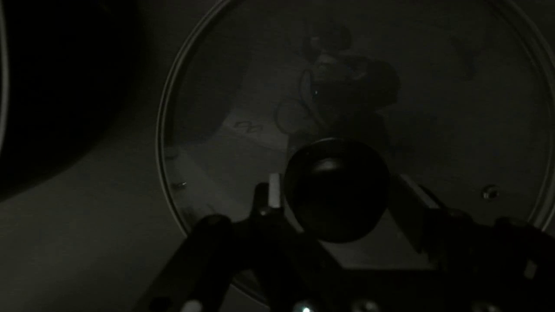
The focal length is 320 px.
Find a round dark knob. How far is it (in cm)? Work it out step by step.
Pixel: (336, 190)
Edge pixels: (330, 242), (340, 139)
Apparent size = √((340 - 330)² + (242 - 139)²) = 103 px
Physical size ≈ 5.3 cm
Depth = focal length × physical size / apparent size = 320 × 5.3 / 103 = 16.5 cm
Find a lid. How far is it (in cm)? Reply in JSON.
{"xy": [437, 138], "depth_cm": 19.5}
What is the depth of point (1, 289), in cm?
33.6
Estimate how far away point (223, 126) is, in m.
0.218
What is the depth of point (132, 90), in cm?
22.4
